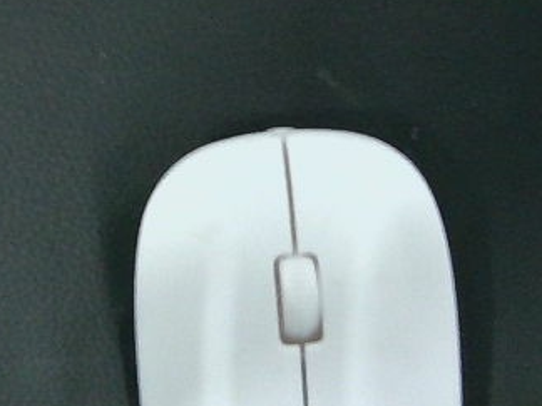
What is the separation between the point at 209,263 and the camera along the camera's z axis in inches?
5.28

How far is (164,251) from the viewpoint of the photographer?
0.134 metres

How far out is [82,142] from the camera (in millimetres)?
146

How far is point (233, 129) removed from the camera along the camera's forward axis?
0.484 feet

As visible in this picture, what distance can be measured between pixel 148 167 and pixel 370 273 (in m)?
0.047

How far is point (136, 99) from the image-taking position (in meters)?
0.144

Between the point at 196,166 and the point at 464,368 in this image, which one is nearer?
the point at 196,166

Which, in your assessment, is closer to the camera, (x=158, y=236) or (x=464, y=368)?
(x=158, y=236)

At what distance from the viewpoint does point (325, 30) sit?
144mm

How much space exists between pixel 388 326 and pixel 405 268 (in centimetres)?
1.1

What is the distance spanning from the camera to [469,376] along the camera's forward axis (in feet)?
0.550

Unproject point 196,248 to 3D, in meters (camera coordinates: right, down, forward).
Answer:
(-0.013, 0.008, 0.134)

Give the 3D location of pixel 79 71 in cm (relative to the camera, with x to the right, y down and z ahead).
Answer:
(-3.5, -2.4, 14.2)

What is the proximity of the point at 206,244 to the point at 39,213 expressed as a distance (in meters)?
0.037

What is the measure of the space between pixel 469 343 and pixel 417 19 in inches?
2.70

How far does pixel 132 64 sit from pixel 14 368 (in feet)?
0.219

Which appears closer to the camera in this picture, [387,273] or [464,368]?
[387,273]

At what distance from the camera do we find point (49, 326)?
0.512ft

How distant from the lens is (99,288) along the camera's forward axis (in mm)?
155

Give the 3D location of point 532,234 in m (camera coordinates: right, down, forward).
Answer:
(0.053, 0.006, 0.159)
